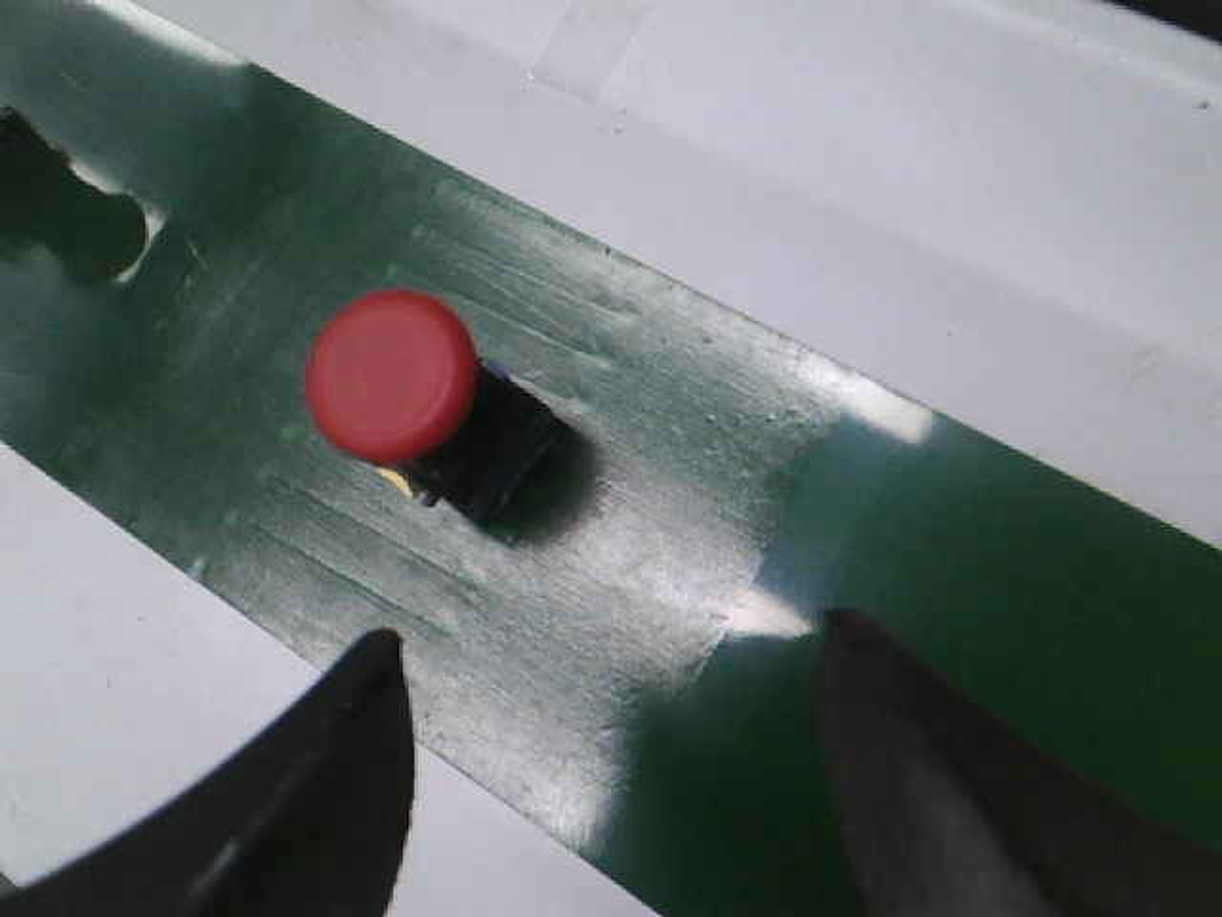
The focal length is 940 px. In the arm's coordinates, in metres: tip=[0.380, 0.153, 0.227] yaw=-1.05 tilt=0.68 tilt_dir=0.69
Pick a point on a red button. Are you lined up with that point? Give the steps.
Red button: at (392, 371)
Spot straight below the gripper: (700, 719)
Offset right in the image ≈ -0.056 m
Offset up in the image ≈ 0.070 m
Image right, in the arm's axes = (cos(yaw), sin(yaw)) = (cos(-1.05), sin(-1.05)) = (0.498, -0.867)
Image up, in the arm's axes = (-sin(yaw), cos(yaw)) = (0.867, 0.498)
Move = offset right * image right + offset up * image up = -0.056 * (0.498, -0.867) + 0.070 * (0.867, 0.498) = (0.033, 0.083) m
New position = tip + move = (0.380, 0.153) + (0.033, 0.083) = (0.413, 0.236) m
Distance to move = sqrt(0.033^2 + 0.083^2) = 0.089 m
Lined up (within 0.02 m)? 0.089 >= 0.02, so no
